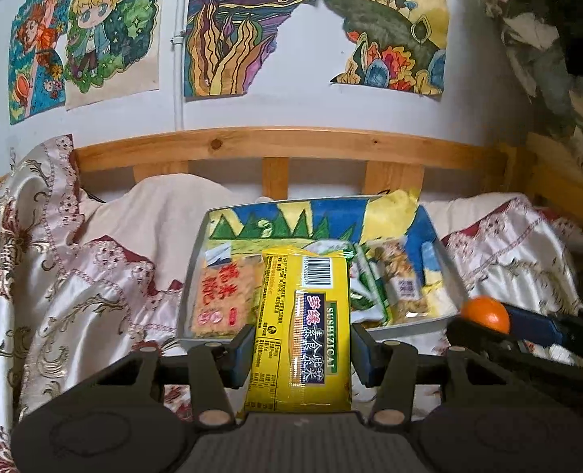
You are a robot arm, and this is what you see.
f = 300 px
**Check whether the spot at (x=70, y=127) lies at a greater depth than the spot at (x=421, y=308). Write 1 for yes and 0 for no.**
1

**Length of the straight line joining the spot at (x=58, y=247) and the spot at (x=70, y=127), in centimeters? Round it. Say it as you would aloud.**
Thirty-six centimetres.

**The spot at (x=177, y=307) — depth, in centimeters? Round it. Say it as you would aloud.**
Thirty-seven centimetres.

